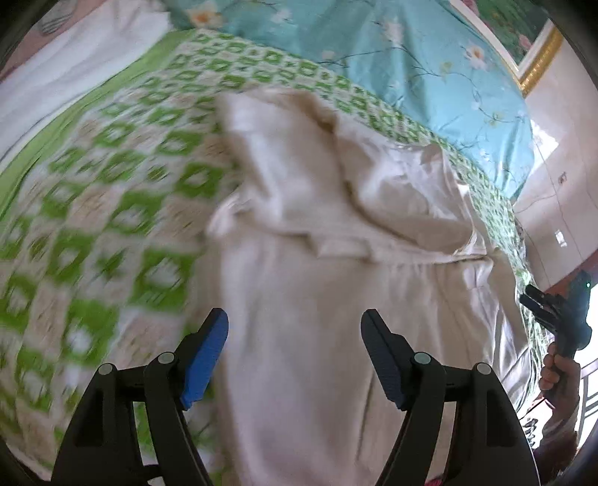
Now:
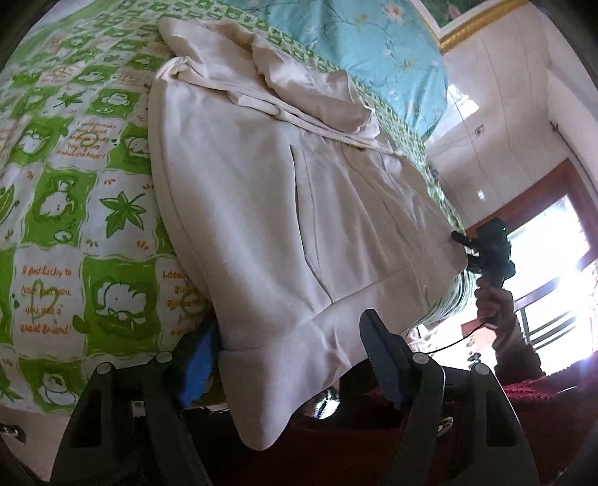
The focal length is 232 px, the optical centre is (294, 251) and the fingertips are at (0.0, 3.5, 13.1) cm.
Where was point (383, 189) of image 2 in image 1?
[470, 324]
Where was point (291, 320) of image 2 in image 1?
out of view
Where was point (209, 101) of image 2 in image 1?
[284, 258]
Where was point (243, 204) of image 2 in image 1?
[305, 430]
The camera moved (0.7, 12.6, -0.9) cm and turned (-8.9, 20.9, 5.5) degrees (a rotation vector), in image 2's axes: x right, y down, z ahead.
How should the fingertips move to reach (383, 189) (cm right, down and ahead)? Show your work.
Match in image 1: (470, 324)
Lens distortion: too large to triangulate
Depth by eye ≈ 30.6 cm
Right of the camera ≈ 12.8 cm
Down from the camera ≈ -8.9 cm
Offset = (right, down, depth) - fingertips = (12.8, -8.9, 30.6) - (0.0, 3.5, 13.1) = (12.8, -12.4, 17.5) cm
Is that point where the fingertips would close? no
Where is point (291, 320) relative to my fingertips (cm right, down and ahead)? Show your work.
Match in image 1: out of view, so can't triangulate
Depth by eye ≈ 11.9 cm
Right of the camera ≈ -0.1 cm
Down from the camera ≈ 3.7 cm
Offset = (right, down, depth) - fingertips = (-0.1, 3.7, 11.9) - (0.0, 3.5, 13.1) = (-0.1, 0.2, -1.2) cm
Is that point where the fingertips would close? yes
